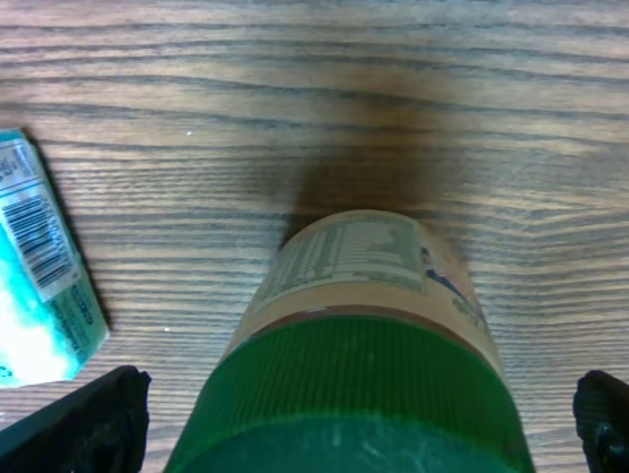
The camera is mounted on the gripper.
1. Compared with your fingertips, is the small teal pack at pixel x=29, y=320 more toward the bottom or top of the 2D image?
The small teal pack at pixel x=29, y=320 is closer to the top edge than the fingertips.
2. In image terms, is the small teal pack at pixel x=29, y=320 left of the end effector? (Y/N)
Y
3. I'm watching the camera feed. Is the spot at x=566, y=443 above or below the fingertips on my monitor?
The spot at x=566, y=443 appears below the fingertips in the photo.
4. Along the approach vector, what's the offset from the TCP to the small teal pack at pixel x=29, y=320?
The approach depth from the fingertips to the small teal pack at pixel x=29, y=320 is about 29 millimeters.
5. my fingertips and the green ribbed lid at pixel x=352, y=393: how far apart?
From the end effector fingertips to the green ribbed lid at pixel x=352, y=393 it is 37 millimeters.
